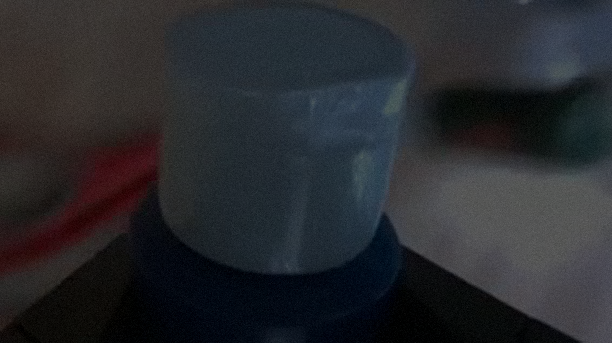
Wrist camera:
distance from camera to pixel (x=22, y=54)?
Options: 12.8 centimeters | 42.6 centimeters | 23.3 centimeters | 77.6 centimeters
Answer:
23.3 centimeters
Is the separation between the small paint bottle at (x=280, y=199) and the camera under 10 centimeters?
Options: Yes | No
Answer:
Yes
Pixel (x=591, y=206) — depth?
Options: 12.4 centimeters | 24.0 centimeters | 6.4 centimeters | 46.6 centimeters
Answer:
46.6 centimeters
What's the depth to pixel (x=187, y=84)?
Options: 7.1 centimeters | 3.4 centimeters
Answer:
7.1 centimeters
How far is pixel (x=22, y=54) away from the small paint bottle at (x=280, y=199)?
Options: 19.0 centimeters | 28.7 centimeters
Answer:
19.0 centimeters
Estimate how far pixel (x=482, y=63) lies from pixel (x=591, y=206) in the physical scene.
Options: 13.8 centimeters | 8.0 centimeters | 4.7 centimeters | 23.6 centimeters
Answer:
13.8 centimeters
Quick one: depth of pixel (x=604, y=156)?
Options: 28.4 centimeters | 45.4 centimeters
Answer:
28.4 centimeters
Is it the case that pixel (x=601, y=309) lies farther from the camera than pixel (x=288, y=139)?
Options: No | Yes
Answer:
Yes
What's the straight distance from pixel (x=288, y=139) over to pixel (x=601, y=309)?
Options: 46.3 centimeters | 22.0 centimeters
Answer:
46.3 centimeters
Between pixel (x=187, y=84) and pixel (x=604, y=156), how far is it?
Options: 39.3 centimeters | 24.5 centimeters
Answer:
24.5 centimeters
